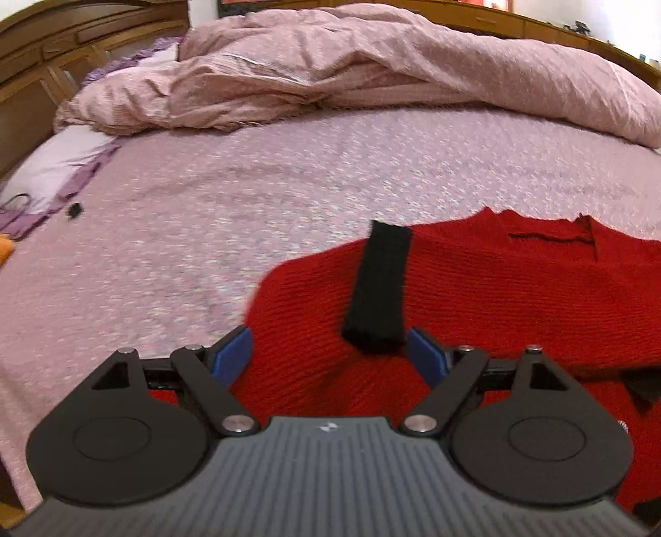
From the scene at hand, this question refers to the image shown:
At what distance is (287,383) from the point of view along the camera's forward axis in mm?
153

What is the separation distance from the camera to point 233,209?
34.6 centimetres

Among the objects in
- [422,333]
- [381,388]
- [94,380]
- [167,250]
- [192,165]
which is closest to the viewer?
[94,380]

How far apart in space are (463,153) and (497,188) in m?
0.093

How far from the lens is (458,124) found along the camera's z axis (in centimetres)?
48.3

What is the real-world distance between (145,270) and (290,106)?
1.377 ft

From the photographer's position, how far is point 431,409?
6.5 cm

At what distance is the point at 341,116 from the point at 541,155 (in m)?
0.364

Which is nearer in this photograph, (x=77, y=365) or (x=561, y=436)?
(x=561, y=436)

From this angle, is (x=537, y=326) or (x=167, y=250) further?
(x=167, y=250)

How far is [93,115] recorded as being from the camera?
0.603m

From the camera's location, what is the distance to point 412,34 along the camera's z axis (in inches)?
18.31

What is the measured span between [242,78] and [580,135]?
712 mm

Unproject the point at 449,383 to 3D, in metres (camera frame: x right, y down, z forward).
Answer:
(0.033, 0.034, 0.076)

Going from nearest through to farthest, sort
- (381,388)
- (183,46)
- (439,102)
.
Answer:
(381,388), (439,102), (183,46)

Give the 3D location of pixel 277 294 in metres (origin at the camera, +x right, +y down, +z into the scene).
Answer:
(-0.034, 0.023, 0.201)

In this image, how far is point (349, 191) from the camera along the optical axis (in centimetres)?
35.4

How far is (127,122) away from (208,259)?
23.63 inches

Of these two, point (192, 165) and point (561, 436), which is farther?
point (192, 165)

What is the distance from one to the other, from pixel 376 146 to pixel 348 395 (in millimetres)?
369

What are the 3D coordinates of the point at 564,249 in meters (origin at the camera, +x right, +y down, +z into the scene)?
(0.243, -0.011, 0.252)

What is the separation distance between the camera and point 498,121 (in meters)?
0.495

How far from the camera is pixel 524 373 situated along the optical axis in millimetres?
76
